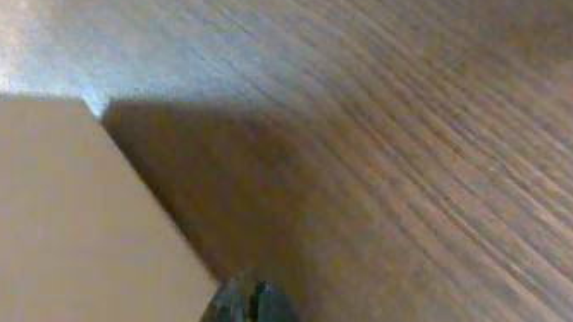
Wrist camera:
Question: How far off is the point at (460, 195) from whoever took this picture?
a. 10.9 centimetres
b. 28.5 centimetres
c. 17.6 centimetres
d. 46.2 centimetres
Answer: c

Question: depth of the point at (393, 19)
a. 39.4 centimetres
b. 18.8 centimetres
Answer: b

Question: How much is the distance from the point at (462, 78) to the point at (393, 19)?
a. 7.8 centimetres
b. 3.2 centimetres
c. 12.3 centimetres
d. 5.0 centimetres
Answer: b

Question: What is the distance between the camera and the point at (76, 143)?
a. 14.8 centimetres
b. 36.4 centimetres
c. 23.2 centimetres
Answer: c

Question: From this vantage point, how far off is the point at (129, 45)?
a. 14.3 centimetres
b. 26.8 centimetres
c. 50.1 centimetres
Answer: b

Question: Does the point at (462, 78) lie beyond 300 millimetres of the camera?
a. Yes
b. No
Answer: b

